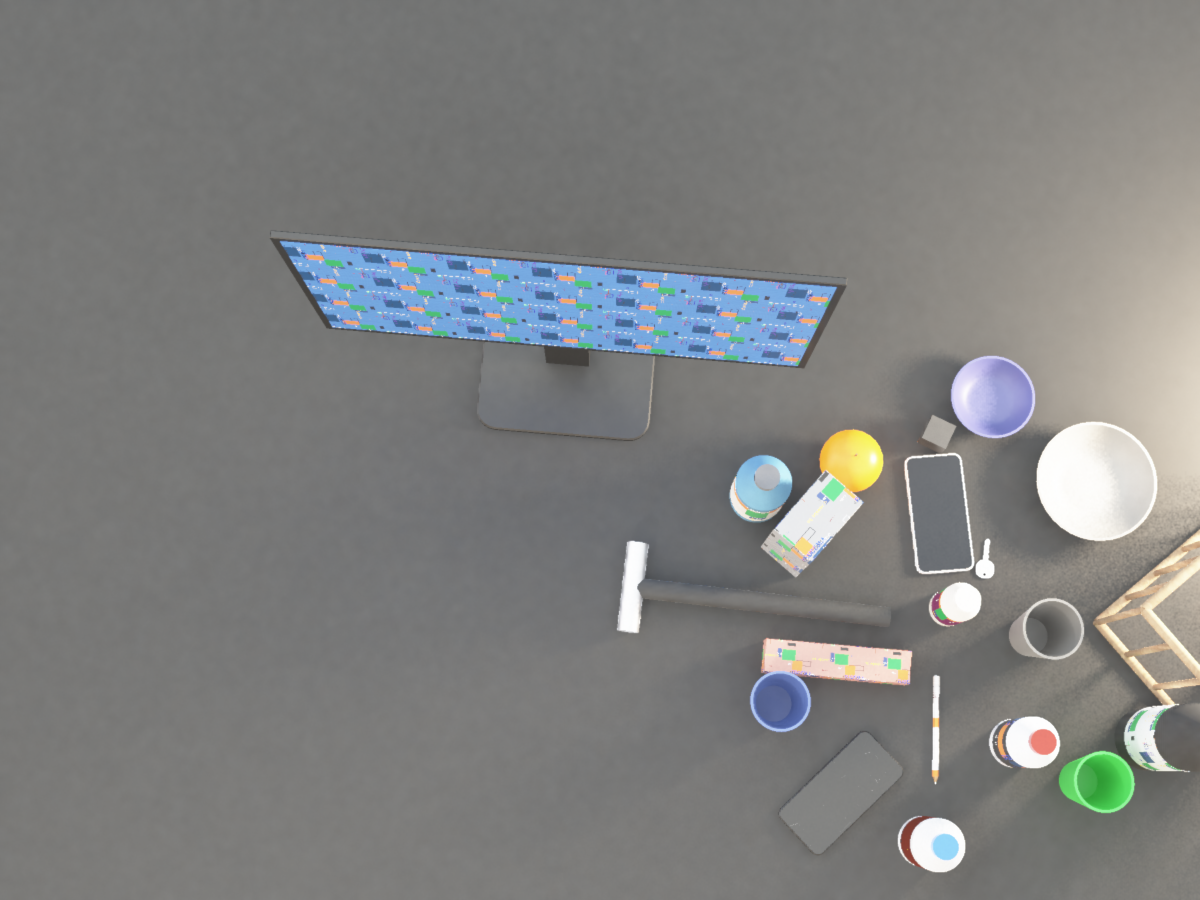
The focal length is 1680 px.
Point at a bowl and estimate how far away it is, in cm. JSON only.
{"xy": [1096, 481], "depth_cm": 211.7}
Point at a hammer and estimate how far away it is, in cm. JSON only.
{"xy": [729, 598], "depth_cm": 206.9}
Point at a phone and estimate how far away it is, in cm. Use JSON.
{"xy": [938, 513], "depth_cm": 210.6}
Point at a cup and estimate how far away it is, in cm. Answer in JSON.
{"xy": [1098, 781], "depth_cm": 204.6}
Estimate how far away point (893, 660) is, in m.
2.04
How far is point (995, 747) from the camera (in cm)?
203.2
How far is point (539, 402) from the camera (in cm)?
213.0
